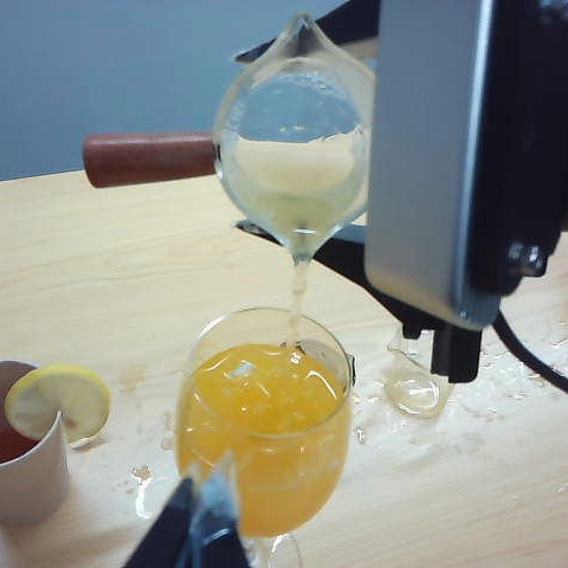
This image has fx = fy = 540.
farther of the lemon slice and the reddish-brown stub handle = The lemon slice.
longest extent of the reddish-brown stub handle = 4.4 centimetres.
breadth of the reddish-brown stub handle = 1.7 centimetres.
